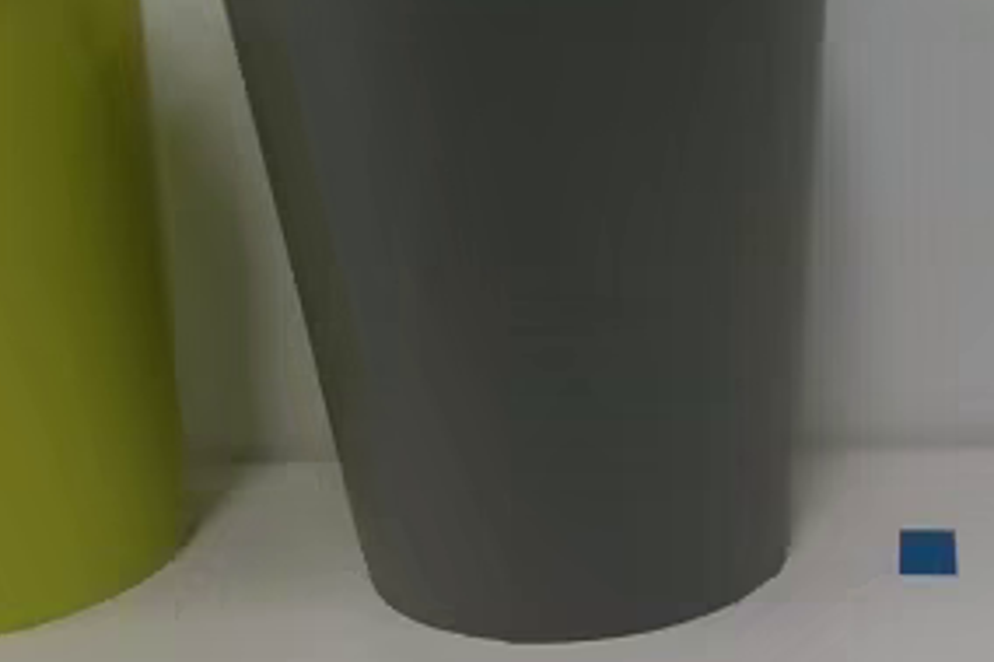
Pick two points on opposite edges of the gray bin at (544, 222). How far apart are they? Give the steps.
True size ≈ 15.8 cm
Edge pixels: (303, 294), (805, 219)
Size in the image = √((805 - 303)² + (294 - 219)²) = 508 px
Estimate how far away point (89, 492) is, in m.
0.503
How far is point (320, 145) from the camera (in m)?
0.398
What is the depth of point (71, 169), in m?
0.466
